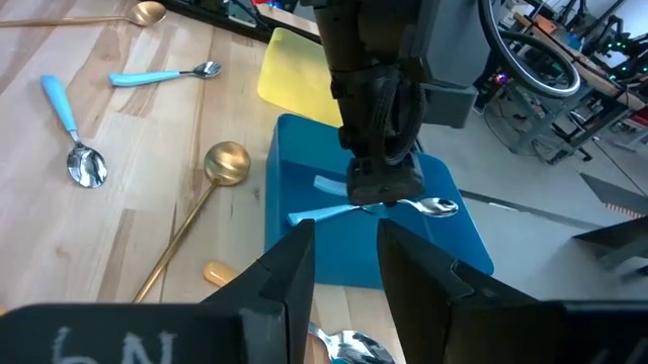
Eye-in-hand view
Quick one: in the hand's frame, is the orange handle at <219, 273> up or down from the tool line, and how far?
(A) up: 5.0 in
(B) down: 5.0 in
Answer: (B) down: 5.0 in
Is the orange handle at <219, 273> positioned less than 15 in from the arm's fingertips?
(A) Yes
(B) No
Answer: (A) Yes
